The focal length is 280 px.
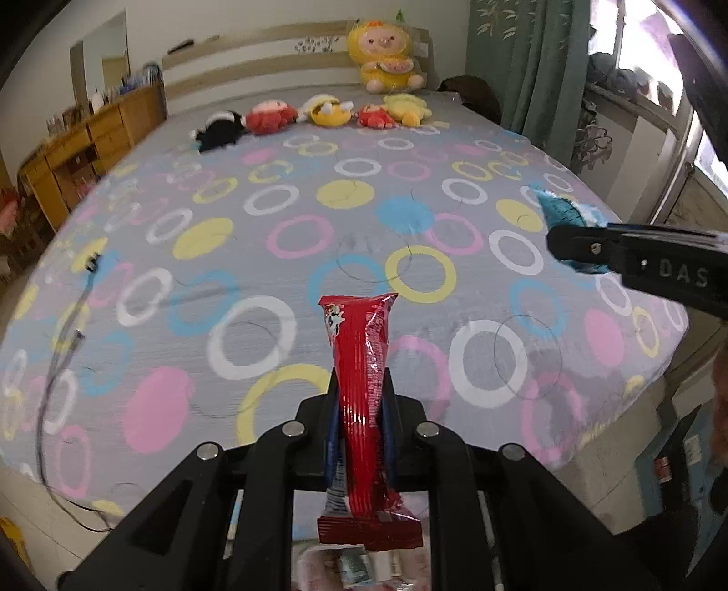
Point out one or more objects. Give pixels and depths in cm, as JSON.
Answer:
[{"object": "blue wrapper", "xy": [564, 212], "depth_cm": 11.5}, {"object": "long red snack wrapper", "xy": [362, 364], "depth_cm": 10.4}]

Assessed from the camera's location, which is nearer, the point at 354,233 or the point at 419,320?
the point at 419,320

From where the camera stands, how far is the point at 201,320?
30.5 centimetres

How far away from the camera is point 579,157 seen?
93.4cm

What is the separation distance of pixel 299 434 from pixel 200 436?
8.69 inches

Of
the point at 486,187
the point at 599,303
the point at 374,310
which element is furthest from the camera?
the point at 486,187

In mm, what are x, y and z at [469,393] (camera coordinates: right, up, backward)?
(110, -89, -258)

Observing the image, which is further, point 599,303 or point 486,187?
point 486,187

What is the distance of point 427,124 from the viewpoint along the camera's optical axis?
84.5 cm

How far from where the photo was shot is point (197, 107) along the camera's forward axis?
126.0 centimetres

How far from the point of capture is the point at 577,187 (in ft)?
2.04

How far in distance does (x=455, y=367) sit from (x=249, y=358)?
0.22 metres

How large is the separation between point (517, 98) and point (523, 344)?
1.47m

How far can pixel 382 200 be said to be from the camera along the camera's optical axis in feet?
1.57

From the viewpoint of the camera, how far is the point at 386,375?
0.11 m

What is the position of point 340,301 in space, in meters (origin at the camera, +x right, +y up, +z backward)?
(-0.009, 0.002, -0.131)

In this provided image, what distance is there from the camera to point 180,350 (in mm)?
278

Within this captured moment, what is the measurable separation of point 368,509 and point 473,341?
257 millimetres
